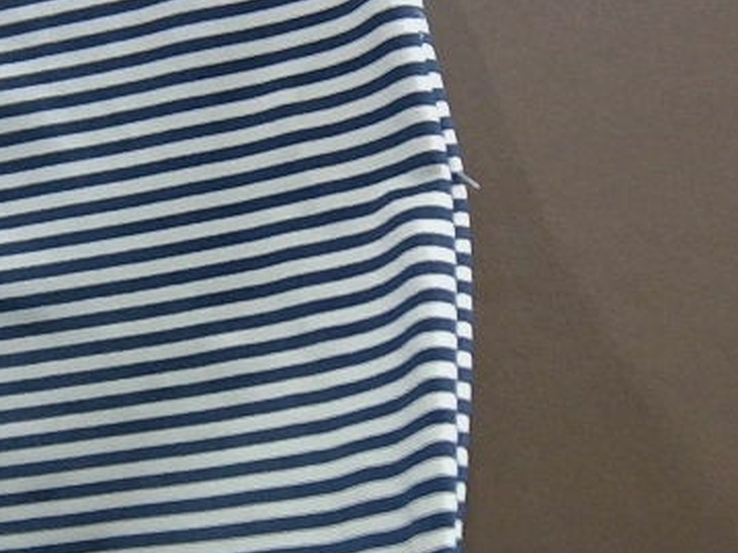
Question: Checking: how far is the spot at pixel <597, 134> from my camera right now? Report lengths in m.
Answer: about 0.203 m

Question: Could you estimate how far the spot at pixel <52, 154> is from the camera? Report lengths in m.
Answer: about 0.210 m

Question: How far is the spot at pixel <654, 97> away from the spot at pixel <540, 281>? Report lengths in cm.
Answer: about 4.6 cm

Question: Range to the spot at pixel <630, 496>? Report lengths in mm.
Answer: about 198 mm

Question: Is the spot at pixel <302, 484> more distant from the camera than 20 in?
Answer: no

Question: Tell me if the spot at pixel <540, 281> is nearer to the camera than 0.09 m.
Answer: no

